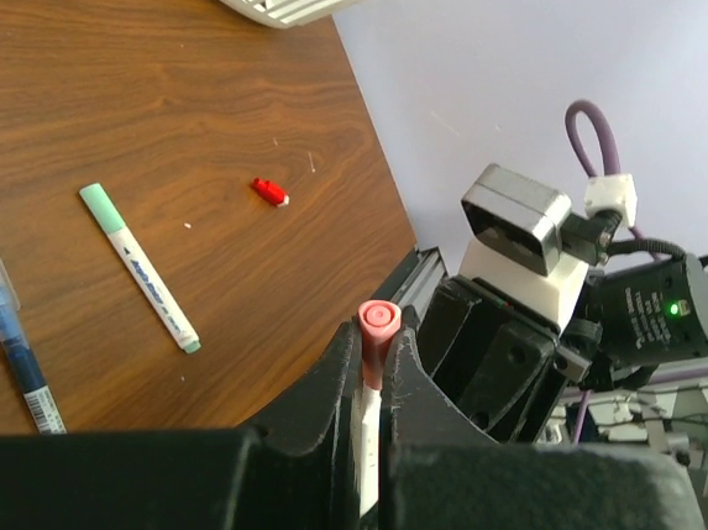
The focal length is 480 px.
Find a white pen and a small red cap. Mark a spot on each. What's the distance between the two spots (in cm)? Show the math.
White pen: pixel (96, 200), depth ≈ 28.7 cm
Small red cap: pixel (267, 189), depth ≈ 43.8 cm
Gap in the image plane ≈ 6.6 cm
Depth gap = 43.8 - 28.7 = 15.1 cm
Straight-line distance = sqrt(gap in the image plane^2 + depth gap^2) = sqrt(6.6^2 + 15.1^2) = 16.5 cm
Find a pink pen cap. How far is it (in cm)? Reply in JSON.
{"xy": [379, 318], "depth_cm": 13.7}
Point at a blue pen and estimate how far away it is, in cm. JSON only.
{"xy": [26, 368], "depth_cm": 23.2}
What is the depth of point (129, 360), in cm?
28.9
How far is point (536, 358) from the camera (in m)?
0.20
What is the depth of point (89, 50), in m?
0.32
